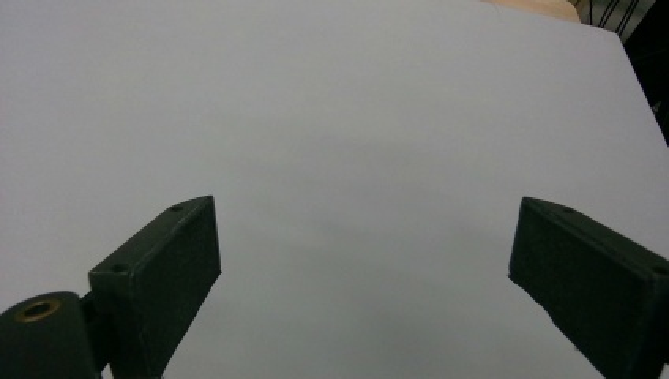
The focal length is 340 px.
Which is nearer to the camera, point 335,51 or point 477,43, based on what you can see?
point 335,51

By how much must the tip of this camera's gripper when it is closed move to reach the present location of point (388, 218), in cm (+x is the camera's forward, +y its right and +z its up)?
(4.4, 1.6, -0.7)

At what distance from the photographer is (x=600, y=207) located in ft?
0.561

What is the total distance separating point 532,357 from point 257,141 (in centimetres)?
15.0

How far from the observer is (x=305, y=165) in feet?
0.553

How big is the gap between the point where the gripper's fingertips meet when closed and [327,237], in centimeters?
4.0

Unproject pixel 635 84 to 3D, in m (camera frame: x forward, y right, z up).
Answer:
(0.235, 0.208, 0.072)

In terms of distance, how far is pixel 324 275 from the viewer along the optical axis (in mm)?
138

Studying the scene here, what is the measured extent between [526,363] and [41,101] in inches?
10.00

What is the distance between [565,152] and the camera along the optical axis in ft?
0.626

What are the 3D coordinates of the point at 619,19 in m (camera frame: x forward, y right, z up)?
(1.183, 0.990, 0.587)

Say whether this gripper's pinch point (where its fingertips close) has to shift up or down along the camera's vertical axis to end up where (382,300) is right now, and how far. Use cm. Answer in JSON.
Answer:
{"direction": "down", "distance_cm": 3.7}

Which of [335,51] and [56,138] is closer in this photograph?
[56,138]

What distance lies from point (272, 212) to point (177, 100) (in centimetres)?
8.9

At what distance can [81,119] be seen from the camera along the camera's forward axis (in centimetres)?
17.3

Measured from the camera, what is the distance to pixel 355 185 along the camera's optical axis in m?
0.165

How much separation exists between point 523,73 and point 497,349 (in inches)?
7.24

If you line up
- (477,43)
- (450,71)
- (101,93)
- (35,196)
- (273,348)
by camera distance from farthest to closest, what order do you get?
(477,43) → (450,71) → (101,93) → (35,196) → (273,348)

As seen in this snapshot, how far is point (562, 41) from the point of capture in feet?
0.847

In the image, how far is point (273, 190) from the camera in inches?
6.26

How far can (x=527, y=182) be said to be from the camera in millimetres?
176

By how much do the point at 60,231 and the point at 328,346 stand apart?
117 mm

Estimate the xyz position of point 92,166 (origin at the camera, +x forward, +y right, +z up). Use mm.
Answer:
(157, -111, 10)

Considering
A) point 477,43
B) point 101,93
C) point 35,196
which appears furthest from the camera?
point 477,43

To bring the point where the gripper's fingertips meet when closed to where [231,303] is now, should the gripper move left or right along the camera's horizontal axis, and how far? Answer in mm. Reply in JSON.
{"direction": "left", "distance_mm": 47}

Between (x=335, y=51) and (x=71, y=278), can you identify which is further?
(x=335, y=51)

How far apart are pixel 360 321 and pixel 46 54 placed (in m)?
0.229
